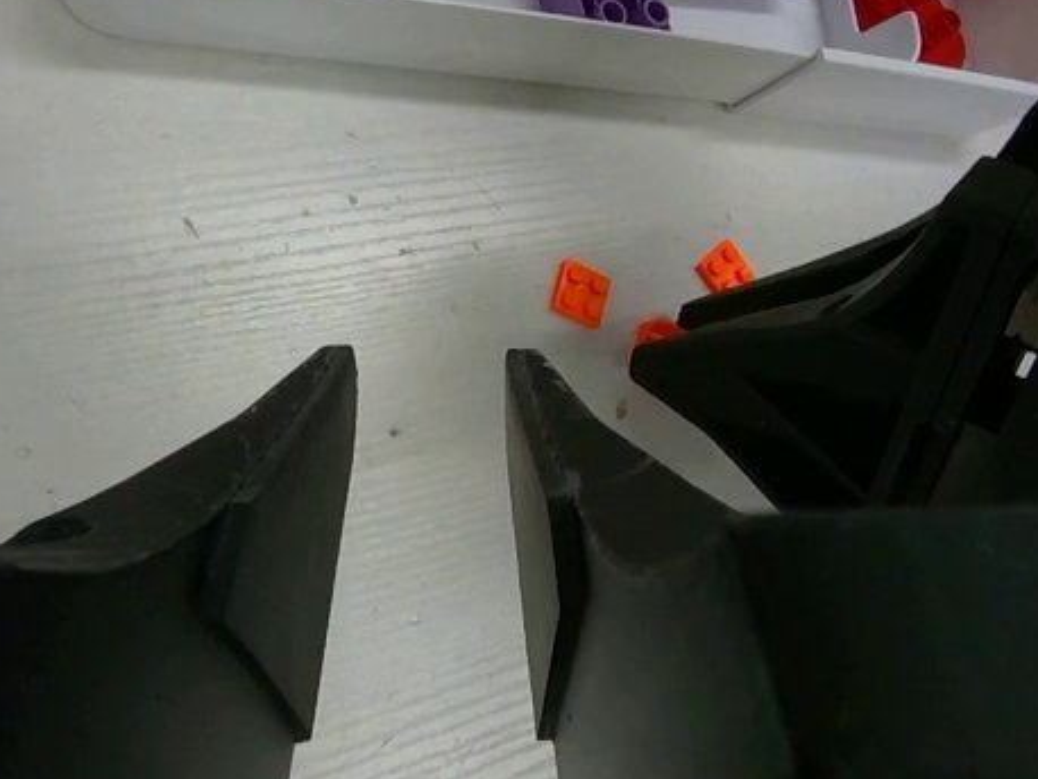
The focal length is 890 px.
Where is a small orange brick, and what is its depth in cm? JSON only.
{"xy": [579, 297], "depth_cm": 25.9}
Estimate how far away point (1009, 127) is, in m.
0.370
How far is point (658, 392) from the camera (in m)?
0.248
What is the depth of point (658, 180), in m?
0.285
